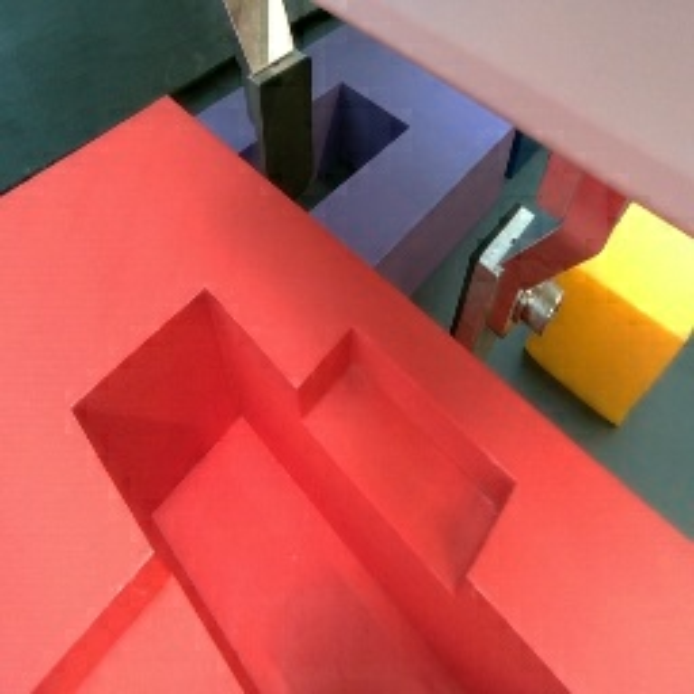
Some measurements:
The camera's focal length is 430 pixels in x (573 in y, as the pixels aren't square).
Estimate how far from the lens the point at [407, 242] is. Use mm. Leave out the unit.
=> 148
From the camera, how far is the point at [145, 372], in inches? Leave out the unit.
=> 3.8
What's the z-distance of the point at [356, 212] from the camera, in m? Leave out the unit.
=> 0.149
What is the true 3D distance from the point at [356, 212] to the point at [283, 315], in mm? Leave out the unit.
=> 64
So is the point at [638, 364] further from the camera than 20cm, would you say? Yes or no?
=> no
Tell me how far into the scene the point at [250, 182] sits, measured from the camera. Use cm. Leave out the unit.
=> 11.7
